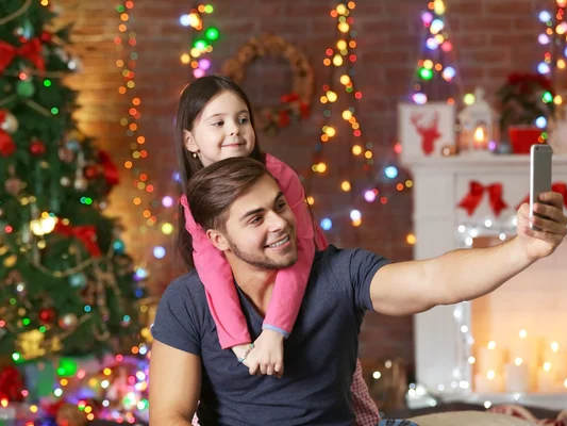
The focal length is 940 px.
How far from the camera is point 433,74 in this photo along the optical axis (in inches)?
188

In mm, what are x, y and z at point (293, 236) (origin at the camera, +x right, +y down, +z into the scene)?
(19, 47, 1869)

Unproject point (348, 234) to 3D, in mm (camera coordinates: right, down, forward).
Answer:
(332, 112, 4842)

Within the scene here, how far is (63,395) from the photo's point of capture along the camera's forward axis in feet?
13.4

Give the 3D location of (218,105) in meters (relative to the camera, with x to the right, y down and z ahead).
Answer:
(-0.15, -0.25, 2.25)

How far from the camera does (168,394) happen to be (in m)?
1.84

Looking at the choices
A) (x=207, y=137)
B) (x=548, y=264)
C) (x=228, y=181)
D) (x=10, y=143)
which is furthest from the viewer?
(x=548, y=264)

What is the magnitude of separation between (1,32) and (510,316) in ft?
8.96

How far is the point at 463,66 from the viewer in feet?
15.8

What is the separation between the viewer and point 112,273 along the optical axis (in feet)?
13.4

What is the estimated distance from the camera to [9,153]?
3.87m

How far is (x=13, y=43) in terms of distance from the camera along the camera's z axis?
3.94m

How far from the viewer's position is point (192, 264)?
89.5 inches

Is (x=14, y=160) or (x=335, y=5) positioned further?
(x=335, y=5)

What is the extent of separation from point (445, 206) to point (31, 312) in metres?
1.91

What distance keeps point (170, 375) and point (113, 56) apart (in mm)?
3262

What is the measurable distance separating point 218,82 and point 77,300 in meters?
1.95

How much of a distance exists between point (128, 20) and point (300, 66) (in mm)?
929

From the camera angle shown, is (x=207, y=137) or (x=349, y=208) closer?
(x=207, y=137)

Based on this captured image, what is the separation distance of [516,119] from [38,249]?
7.50 ft

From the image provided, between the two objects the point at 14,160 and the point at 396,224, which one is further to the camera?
the point at 396,224

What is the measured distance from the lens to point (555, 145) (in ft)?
14.4

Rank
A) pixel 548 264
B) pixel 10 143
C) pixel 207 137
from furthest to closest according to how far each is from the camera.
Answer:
pixel 548 264, pixel 10 143, pixel 207 137
